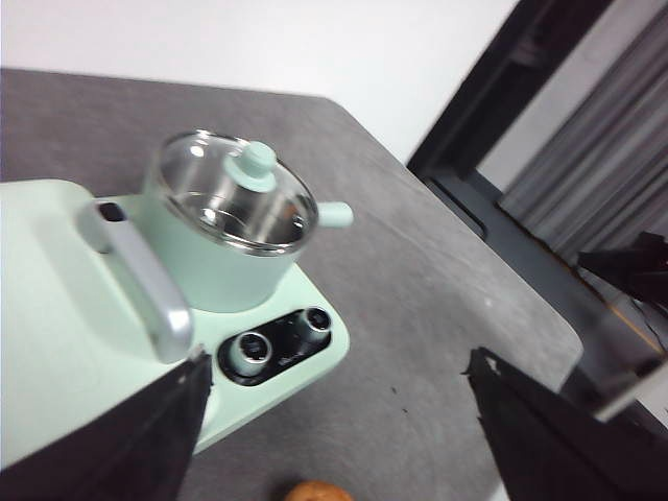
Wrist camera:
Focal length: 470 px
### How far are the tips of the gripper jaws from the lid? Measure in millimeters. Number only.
348

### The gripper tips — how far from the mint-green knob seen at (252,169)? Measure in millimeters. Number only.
314

